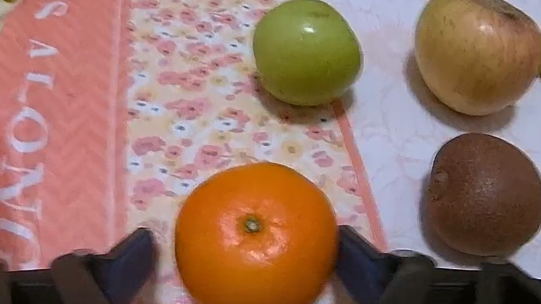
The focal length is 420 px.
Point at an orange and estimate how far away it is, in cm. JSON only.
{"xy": [255, 231], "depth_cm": 12.9}
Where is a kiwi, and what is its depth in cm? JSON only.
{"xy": [483, 204], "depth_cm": 14.6}
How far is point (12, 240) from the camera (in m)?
0.160
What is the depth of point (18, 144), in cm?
18.5
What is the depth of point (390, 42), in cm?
24.1
